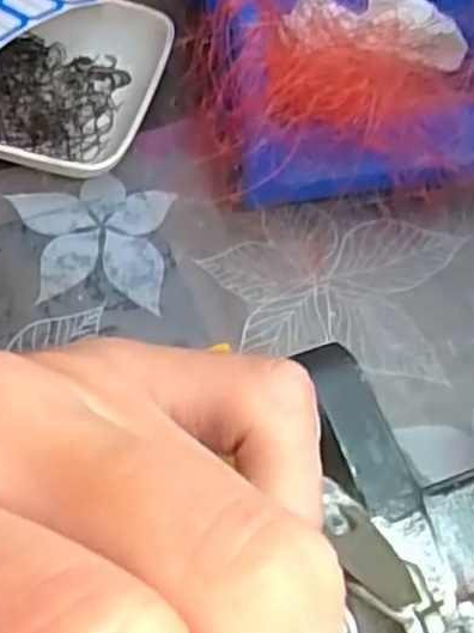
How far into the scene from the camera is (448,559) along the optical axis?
0.504 feet

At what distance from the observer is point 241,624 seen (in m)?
0.074

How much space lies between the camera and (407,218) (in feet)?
1.147

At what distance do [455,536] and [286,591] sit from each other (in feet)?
0.293

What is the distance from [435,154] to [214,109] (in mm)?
90

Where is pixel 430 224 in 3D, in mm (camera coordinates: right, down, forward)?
(81, -39, 349)

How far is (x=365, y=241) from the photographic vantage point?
34.6 centimetres

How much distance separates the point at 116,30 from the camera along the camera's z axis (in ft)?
1.212

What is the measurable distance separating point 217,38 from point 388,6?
0.103m

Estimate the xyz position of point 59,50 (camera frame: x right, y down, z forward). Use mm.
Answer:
(-85, -126, 374)

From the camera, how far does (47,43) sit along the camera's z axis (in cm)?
37.3

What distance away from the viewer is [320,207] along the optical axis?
348 mm

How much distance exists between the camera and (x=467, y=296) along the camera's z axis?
0.336 metres

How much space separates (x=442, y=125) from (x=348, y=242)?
5.9 cm

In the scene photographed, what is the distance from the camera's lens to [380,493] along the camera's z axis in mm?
153

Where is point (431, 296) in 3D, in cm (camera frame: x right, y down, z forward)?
(7.8, -0.8, 33.5)

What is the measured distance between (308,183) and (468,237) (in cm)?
7.8
